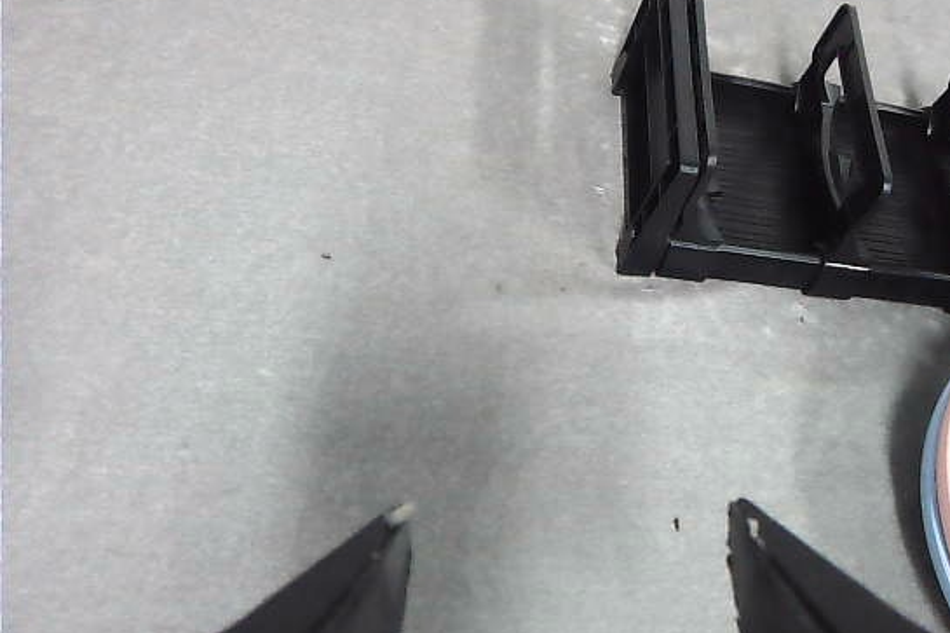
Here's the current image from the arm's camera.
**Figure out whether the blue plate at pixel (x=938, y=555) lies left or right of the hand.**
Hmm, right.

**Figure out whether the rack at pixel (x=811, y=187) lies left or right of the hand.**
Hmm, right.

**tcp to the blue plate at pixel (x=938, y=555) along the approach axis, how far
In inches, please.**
Approx. 6.3 inches.

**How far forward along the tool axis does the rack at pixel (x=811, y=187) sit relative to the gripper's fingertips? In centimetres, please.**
Approximately 29.5 centimetres.

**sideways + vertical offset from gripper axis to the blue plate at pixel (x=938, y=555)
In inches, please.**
You'd move 5.7 inches right and 4.7 inches down.

